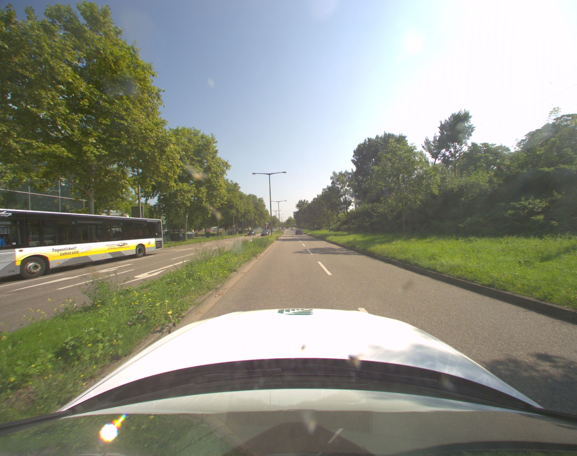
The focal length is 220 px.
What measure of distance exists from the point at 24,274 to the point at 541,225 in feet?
71.5

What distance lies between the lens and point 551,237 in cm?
904

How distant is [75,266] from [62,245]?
1315 mm

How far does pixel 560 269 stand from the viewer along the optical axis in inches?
212

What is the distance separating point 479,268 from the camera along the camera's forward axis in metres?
5.82

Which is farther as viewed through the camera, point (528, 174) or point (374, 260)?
point (528, 174)

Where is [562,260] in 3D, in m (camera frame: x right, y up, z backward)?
(7.95, -0.97, -6.35)

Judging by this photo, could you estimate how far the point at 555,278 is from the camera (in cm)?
465

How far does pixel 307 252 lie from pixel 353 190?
731 inches

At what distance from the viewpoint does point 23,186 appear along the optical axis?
1124 centimetres

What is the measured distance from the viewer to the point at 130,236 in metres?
14.0

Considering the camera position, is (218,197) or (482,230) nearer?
(482,230)

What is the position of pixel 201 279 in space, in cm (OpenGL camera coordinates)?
(-239, -137, -569)

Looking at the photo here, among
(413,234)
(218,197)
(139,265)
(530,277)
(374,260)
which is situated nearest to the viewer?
(530,277)

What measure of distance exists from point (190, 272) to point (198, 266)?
3.20ft

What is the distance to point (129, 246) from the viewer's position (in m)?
13.7

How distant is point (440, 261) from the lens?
22.7 feet

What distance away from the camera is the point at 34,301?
17.0 ft

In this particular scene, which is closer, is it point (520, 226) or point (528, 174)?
point (520, 226)

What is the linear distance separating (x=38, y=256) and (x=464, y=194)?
2470cm

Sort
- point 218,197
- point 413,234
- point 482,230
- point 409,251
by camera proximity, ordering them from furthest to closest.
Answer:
point 218,197 > point 413,234 > point 482,230 > point 409,251

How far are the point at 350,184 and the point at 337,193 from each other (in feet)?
7.16

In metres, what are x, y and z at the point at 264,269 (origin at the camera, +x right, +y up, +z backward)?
(-1.08, -1.63, -8.37)
